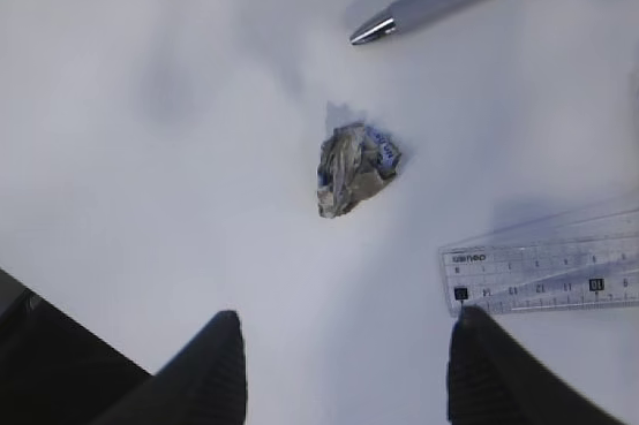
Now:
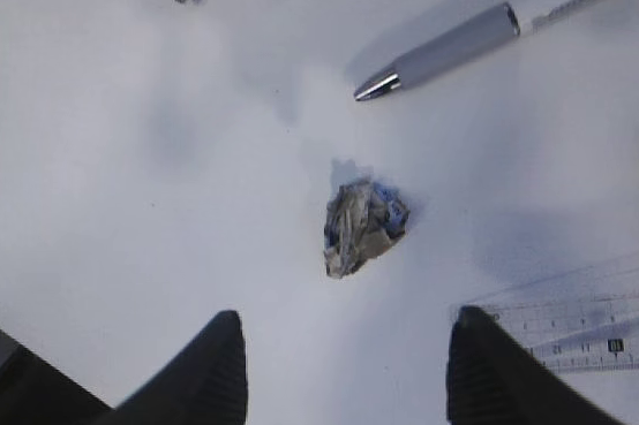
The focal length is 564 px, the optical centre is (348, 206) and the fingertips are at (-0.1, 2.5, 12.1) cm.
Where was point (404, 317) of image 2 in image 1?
[394, 257]
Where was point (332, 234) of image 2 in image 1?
[326, 174]
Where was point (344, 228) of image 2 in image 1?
[337, 169]
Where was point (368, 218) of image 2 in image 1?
[361, 159]
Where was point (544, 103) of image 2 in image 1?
[536, 50]
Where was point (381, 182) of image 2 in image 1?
[374, 125]
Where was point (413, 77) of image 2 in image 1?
[409, 22]
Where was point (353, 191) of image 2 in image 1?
[347, 133]
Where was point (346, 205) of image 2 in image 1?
[340, 146]
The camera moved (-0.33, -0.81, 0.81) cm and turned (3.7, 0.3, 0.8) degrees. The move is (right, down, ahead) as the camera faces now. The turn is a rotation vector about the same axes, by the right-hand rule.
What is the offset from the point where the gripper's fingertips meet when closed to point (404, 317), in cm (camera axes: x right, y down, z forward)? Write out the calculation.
Same point in image 1: (394, 257)
Lens distortion: small
Corrected for the turn = (394, 257) rotated by (-3.7, -0.3, -0.8) degrees = (392, 293)
Shift in y = 293 - 317 = -24 px
Pixels from centre = 293 - 206 = 87 px
Depth = (focal length * move down - pixels from centre * move ahead) / shift = (564 * (-0.81) - 87 * 0.81) / (-24) = (-456.84 - 70.47) / (-24) = -527.31 / (-24) = 22.0 cm
Right of the camera = (x - centre x) * depth / focal length = (404 - 348) * 22.0 / 564 = 2.2 cm
Down from the camera = (y - centre y) * depth / focal length = (317 - 206) * 22.0 / 564 = 4.3 cm
From the fingertips = (right, down, depth) - fingertips = (2.2, 4.3, 22.0) - (-0.1, 2.5, 12.1) = (2.3, 1.8, 9.9) cm
Between the fingers? no
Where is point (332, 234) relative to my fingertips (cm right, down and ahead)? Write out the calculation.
Same point in image 1: (326, 174)
Lens distortion: small
Corrected for the turn = (326, 174) rotated by (-3.7, -0.3, -0.8) degrees = (323, 211)
Shift in y = 211 - 234 = -23 px
Pixels from centre = 211 - 206 = 5 px
Depth = (focal length * move down - pixels from centre * move ahead) / shift = (564 * (-0.81) - 5 * 0.81) / (-23) = (-456.84 - 4.05) / (-23) = -460.89 / (-23) = 20.0 cm
Right of the camera = (x - centre x) * depth / focal length = (332 - 348) * 20.0 / 564 = -0.6 cm
Down from the camera = (y - centre y) * depth / focal length = (234 - 206) * 20.0 / 564 = 1.0 cm
From the fingertips = (right, down, depth) - fingertips = (-0.6, 1.0, 20.0) - (-0.1, 2.5, 12.1) = (-0.5, -1.5, 7.9) cm
Between the fingers? no
